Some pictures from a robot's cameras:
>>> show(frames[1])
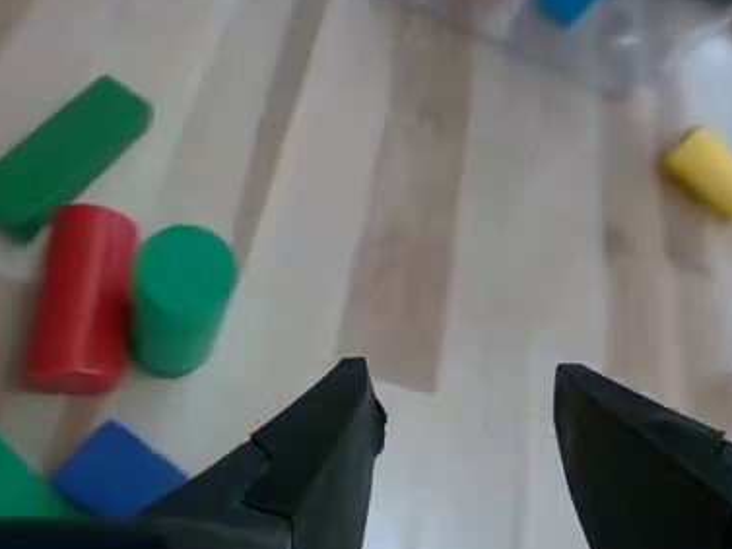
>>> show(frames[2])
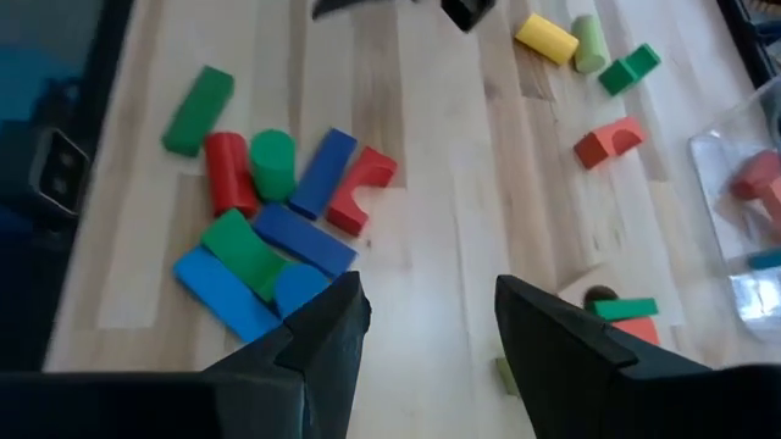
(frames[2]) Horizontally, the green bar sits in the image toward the left.
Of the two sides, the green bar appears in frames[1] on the left.
